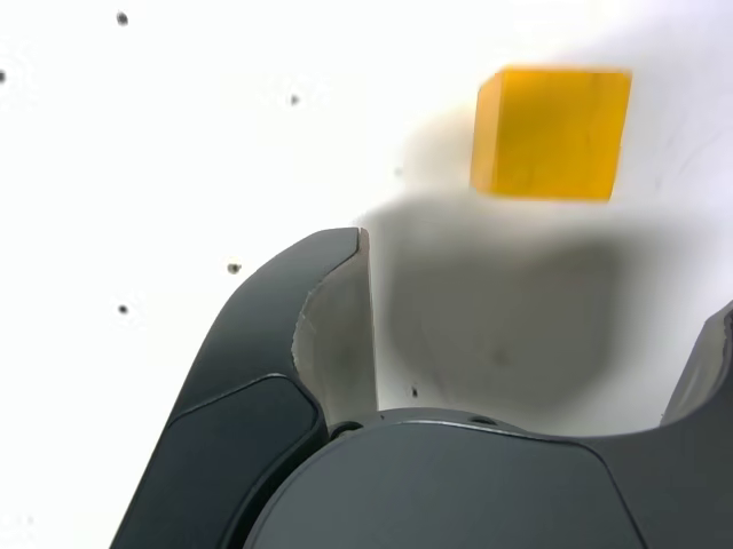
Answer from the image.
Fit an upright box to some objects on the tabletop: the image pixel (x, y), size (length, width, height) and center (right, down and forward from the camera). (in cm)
- orange cube: [540, 133]; [4.3, 4.1, 3.7]; [6.2, -5.0, 16.3] cm

